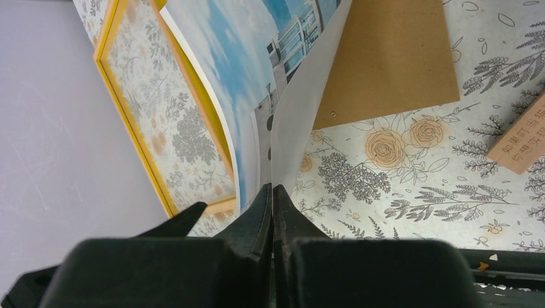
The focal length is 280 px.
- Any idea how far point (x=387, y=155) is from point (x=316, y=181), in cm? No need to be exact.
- They're about 10 cm apart.
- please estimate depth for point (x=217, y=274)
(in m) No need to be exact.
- It's 0.03 m away.
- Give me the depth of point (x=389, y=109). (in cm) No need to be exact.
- It's 25 cm away.
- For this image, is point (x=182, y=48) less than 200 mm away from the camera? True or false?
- False
